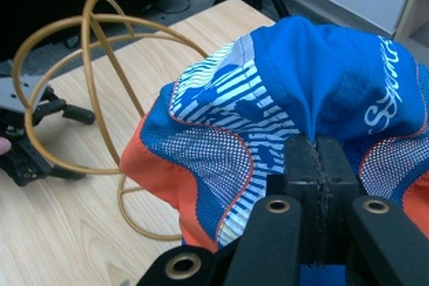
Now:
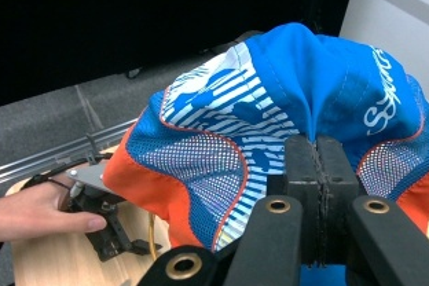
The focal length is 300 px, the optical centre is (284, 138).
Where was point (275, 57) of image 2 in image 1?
moved
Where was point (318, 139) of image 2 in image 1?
moved
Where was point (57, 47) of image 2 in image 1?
out of view
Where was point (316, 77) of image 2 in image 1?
moved
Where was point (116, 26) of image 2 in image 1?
out of view
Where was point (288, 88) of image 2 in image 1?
moved
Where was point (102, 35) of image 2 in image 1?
out of view
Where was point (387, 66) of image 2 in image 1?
moved
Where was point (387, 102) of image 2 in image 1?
moved
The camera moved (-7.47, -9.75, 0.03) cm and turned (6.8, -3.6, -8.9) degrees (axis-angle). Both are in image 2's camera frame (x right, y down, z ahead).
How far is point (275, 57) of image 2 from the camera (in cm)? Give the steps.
In image 1: it moved, so can't triangulate
Depth: about 12.8 cm
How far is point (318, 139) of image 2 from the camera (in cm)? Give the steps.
In image 1: it moved, so can't triangulate
Depth: about 12.1 cm
